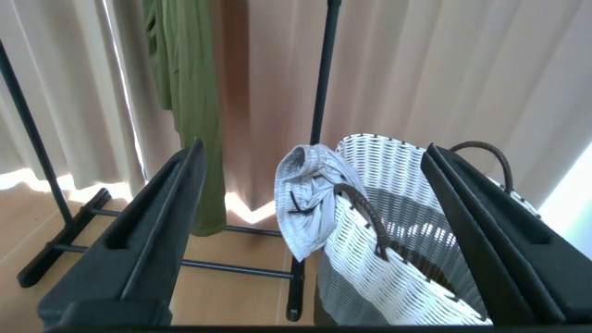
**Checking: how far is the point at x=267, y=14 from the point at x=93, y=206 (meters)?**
Around 0.862 meters.

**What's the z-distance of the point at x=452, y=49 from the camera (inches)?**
Around 33.0 inches.

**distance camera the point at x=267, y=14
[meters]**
Around 0.758 meters.

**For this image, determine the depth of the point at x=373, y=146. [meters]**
Around 0.810 meters.

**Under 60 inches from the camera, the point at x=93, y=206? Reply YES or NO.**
YES.

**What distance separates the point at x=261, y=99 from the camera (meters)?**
Around 0.892 meters.

